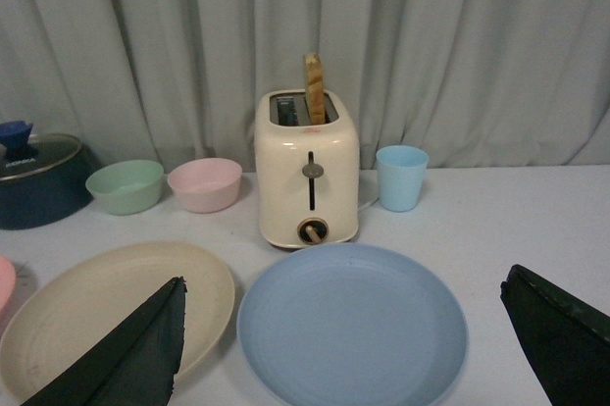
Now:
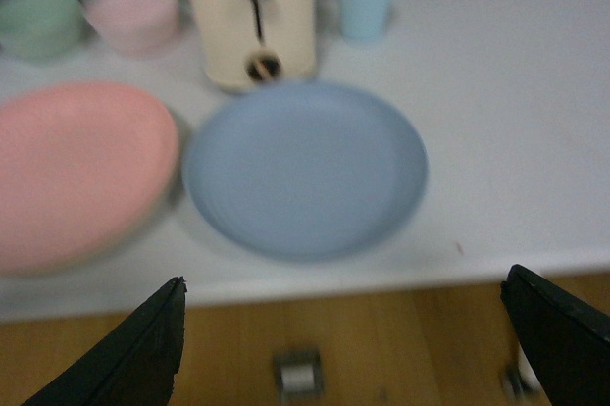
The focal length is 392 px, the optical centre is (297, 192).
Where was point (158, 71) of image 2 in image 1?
[219, 228]
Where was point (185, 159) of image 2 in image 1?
[239, 310]
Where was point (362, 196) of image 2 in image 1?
[403, 359]
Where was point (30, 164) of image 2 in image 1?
[101, 304]
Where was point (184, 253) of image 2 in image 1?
[229, 405]
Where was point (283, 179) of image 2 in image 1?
[327, 336]
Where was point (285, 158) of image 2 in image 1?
[329, 315]
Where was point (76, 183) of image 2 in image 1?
hidden
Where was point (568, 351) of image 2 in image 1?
on the gripper
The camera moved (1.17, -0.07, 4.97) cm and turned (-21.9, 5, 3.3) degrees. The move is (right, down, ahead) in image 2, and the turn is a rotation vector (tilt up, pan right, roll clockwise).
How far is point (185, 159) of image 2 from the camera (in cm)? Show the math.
In image 1: (239, 310)
Lens distortion: small
Without the rotation = (239, 310) rotated by (21.9, -5, -3.3) degrees = (209, 161)
Parallax in x = 209 − 185 = 24 px
Pixels from centre = 209 − 297 = -88 px
Depth = (focal length × move right − pixels from centre × move ahead) / parallax = (392 × 1.17 − (-88) × 4.97) / 24 = (458.64 − (-437.36)) / 24 = 896 / 24 = 37.3 cm
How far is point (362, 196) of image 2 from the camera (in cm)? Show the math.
In image 1: (403, 359)
Lens distortion: small
Without the rotation = (403, 359) rotated by (21.9, -5, -3.3) degrees = (364, 194)
Parallax in x = 364 − 362 = 2 px, too small to triangulate
Depth ≈ 38.5 cm
